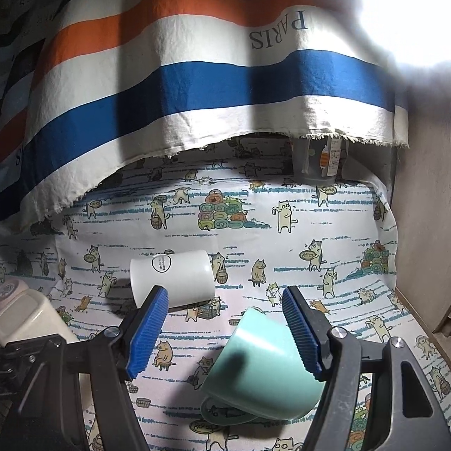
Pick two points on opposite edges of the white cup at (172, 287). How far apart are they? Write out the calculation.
Actual size ≈ 7.4 cm
Edge pixels: (168, 254), (176, 307)
Apparent size = sqrt((176 - 168)^2 + (307 - 254)^2) = 54 px
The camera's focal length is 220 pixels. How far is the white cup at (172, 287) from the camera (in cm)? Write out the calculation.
Depth = focal length * actual size / apparent size = 220 * 7.4 / 54 = 30.1 cm
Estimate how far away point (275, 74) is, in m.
0.25
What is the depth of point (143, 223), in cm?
33.5
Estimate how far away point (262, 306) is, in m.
0.31
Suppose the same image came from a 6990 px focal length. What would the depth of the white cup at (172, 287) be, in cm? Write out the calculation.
Depth = focal length * actual size / apparent size = 6990 * 7.4 / 54 = 957.9 cm
